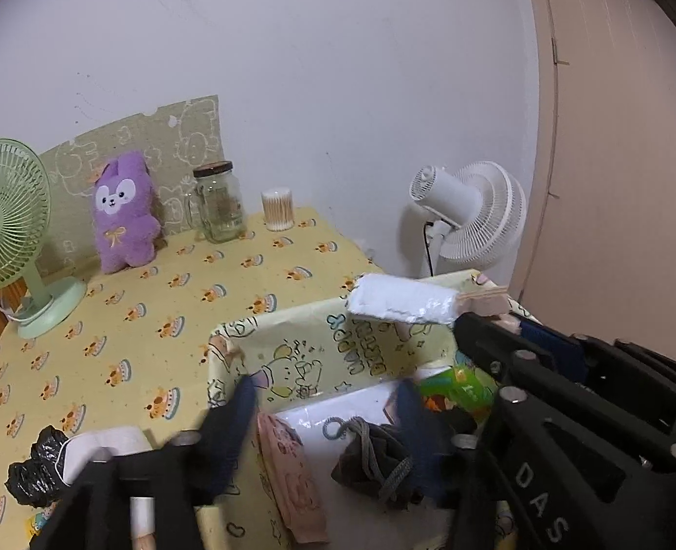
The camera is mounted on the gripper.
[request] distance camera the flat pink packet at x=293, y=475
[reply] Around 14.1 centimeters.
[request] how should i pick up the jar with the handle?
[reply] gently, it's breakable glass
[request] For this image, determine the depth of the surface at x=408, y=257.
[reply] Around 89.0 centimeters.
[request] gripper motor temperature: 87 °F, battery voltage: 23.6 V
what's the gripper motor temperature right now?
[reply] 87 °F
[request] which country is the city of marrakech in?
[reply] morocco
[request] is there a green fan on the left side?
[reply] yes, there is
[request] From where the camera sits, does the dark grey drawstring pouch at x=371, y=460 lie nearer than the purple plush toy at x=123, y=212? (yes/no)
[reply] Yes.
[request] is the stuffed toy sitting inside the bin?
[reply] no, it's sitting on the table near the wall.
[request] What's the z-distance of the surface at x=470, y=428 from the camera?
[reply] Around 16.5 centimeters.
